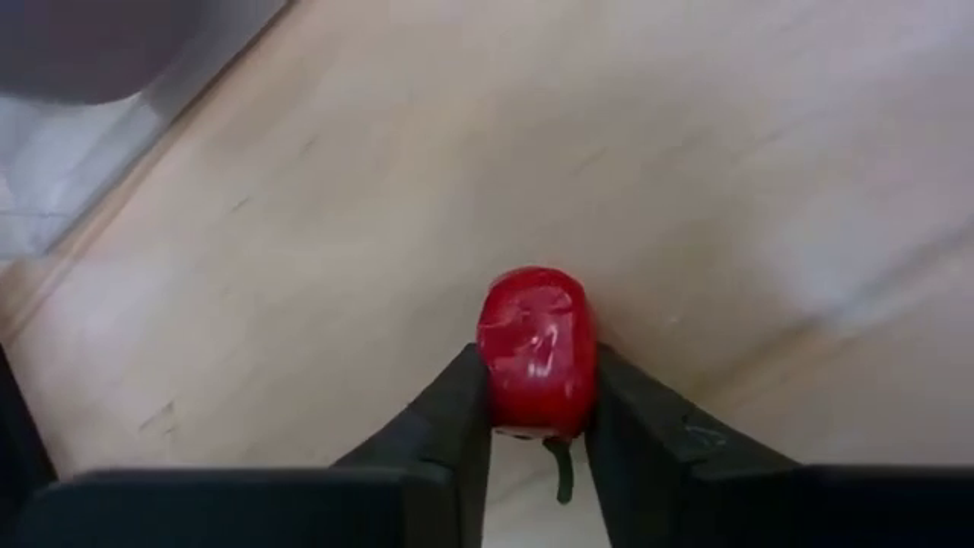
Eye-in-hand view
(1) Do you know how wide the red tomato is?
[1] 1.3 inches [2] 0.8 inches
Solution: 2
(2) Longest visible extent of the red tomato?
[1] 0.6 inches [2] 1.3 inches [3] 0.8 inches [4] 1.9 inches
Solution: 2
